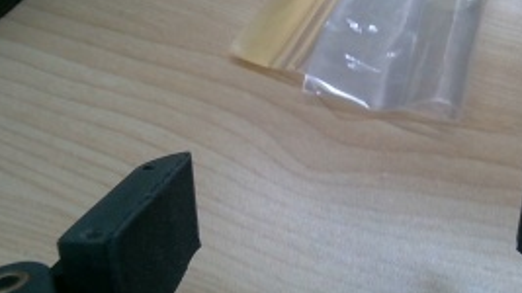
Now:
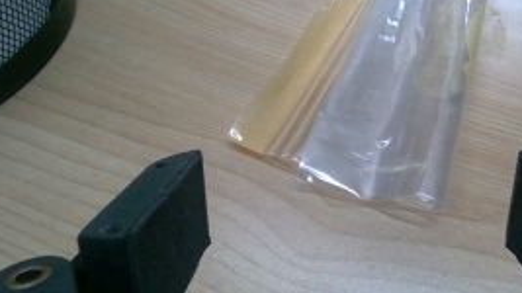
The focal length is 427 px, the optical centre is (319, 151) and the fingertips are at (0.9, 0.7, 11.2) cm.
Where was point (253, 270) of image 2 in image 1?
[259, 182]
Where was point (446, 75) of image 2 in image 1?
out of view
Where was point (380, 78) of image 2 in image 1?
out of view
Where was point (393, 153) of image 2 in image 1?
[405, 64]
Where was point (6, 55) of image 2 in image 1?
out of view
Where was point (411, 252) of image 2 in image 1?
[426, 163]
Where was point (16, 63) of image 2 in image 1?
out of view
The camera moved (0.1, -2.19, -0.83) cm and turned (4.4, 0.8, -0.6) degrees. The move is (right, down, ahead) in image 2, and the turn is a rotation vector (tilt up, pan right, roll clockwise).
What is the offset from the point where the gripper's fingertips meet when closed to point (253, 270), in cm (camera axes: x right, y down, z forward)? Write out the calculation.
In image 1: (259, 182)
Lens distortion: small
With the camera's turn undone = (259, 182) rotated by (-4.4, -0.8, 0.6) degrees = (252, 215)
Shift in y = 215 - 270 = -55 px
Pixels from centre = 215 - 151 = 64 px
Depth = (focal length · move down - pixels from centre · move ahead) / shift = (427 · (-2.19) - 64 · (-0.83)) / (-55) = (-935.13 - (-53.12)) / (-55) = -882.01 / (-55) = 16.0 cm
Right of the camera = (x - centre x) · depth / focal length = (253 - 319) · 16.0 / 427 = -2.5 cm
Down from the camera = (y - centre y) · depth / focal length = (270 - 151) · 16.0 / 427 = 4.5 cm
From the fingertips = (right, down, depth) - fingertips = (-2.5, 4.5, 16.0) - (0.9, 0.7, 11.2) = (-3.4, 3.8, 4.8) cm
Between the fingers? no
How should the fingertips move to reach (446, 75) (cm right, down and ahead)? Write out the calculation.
In image 1: out of view, so can't triangulate
Estimated depth ≈ 20.5 cm
Right of the camera = (x - centre x) · depth / focal length = (446 - 319) · 20.5 / 427 = 6.1 cm
Down from the camera = (y - centre y) · depth / focal length = (75 - 151) · 20.5 / 427 = -3.6 cm
From the fingertips = (right, down, depth) - fingertips = (6.1, -3.6, 20.5) - (0.9, 0.7, 11.2) = (5.2, -4.3, 9.3) cm
Between the fingers? no
